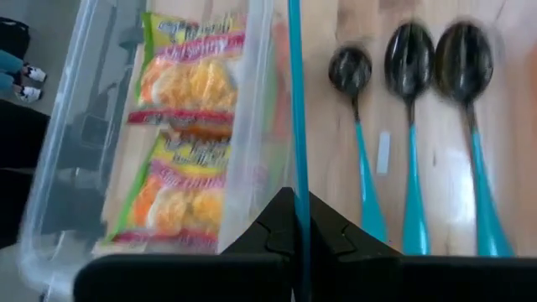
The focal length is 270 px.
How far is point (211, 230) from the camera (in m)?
0.212
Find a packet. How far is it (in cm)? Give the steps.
Location: (190, 70)
Endpoints: (179, 129), (195, 22)
Size in the image = √((195 − 179)² + (129 − 22)²) = 108 px
Physical size ≈ 9.4 cm
Distance = focal length × physical size ÷ size in the image = 270 × 9.4 ÷ 108 = 23.5 cm
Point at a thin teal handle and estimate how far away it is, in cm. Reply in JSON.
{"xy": [416, 243], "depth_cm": 22.4}
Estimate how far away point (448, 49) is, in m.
0.224
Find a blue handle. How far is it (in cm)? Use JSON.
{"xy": [492, 243], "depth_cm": 20.4}
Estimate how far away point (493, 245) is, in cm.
20.4
